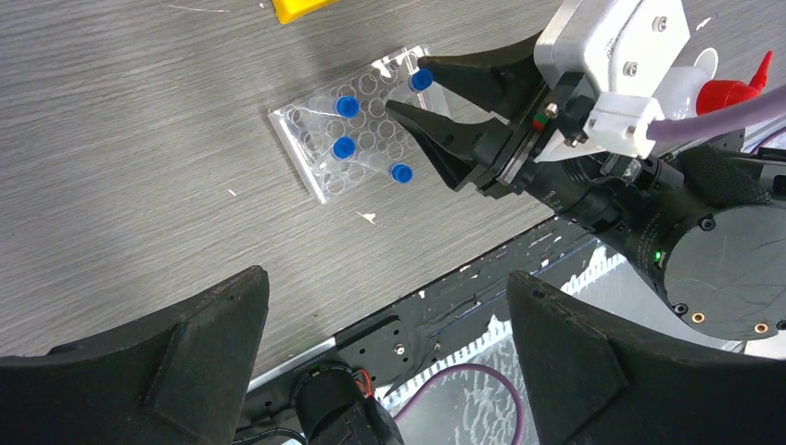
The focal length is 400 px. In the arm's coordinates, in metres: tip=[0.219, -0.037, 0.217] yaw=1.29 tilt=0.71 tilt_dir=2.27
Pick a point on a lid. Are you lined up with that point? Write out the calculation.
Lid: at (721, 93)
Spot straight below the gripper: (281, 179)
Error right in the image ~ 0.355 m
Error up in the image ~ 0.068 m
Image right, in the arm's axes = (cos(yaw), sin(yaw)) = (cos(1.29), sin(1.29)) = (0.277, 0.961)
Image up, in the arm's axes = (-sin(yaw), cos(yaw)) = (-0.961, 0.277)
Move = error right * image right + error up * image up = 0.355 * (0.277, 0.961) + 0.068 * (-0.961, 0.277) = (0.033, 0.360) m
Goal = tip + move = (0.219, -0.037) + (0.033, 0.360) = (0.252, 0.323) m
Length of the move = sqrt(0.033**2 + 0.360**2) = 0.362 m
Lined up (within 0.02 m)? 0.362 >= 0.02, so no
